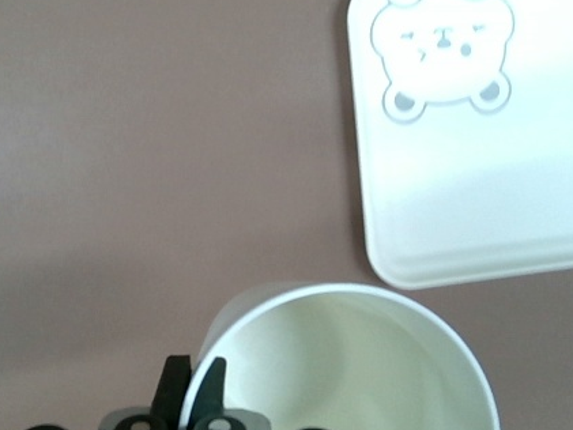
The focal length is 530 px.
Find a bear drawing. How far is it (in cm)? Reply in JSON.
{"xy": [441, 42], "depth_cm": 36.4}
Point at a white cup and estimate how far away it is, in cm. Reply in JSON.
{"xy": [350, 359], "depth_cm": 19.9}
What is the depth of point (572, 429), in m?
0.410
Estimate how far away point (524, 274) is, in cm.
39.1
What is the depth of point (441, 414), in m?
0.166
